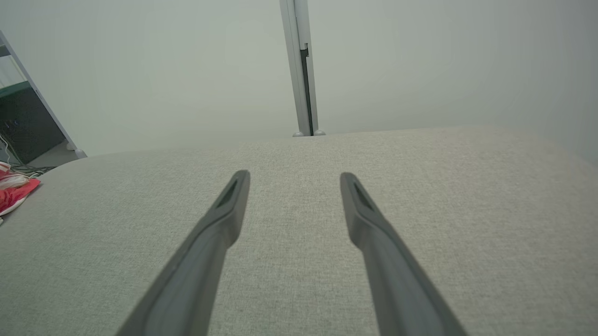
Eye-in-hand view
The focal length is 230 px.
(1) How much distance lies between the surface at (380, 277) and the surface at (103, 203), point to point (centimetres)? No need to be exact.
Solution: My estimate is 42 cm.
(2) the depth at the surface at (380, 277) (centimetres)? No need to be exact.
Solution: 6 cm or so.
(3) closest to cam between the surface at (287, 45) and the surface at (103, 203)?
Solution: That would be the surface at (103, 203).
(4) For this photo, is the surface at (69, 293) or the surface at (296, 39) closer to the camera?
Solution: The surface at (69, 293), it seems.
(5) What's the distance to the surface at (114, 186) from the camera position (centimetres)? No need to be exact.
Solution: Depth: 38 cm.
(6) Depth to the surface at (402, 148), please. I need it in centimetres. No need to be exact.
Solution: Somewhere near 36 cm.
